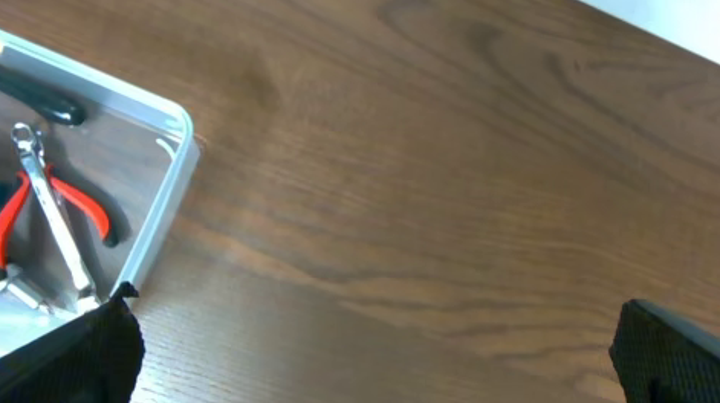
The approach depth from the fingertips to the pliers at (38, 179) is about 27 cm.
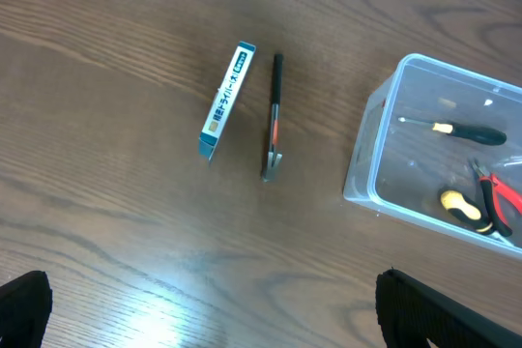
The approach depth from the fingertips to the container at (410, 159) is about 34 cm.
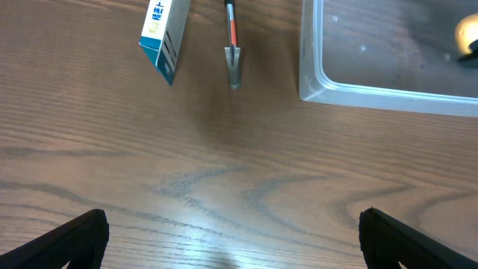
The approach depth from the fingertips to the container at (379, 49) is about 28 cm.
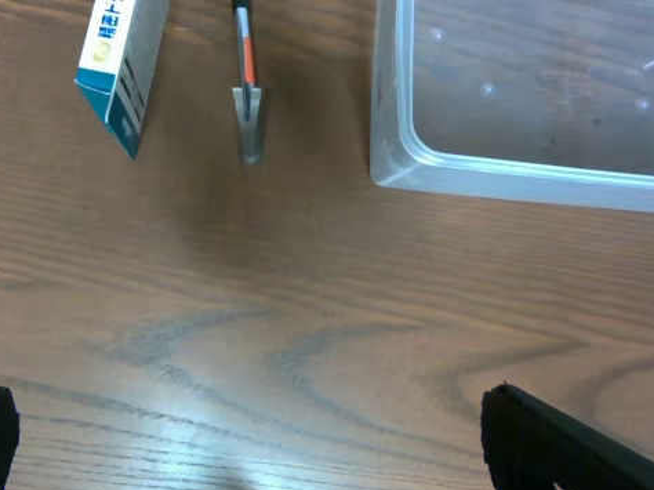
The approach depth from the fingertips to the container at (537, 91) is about 28 cm.
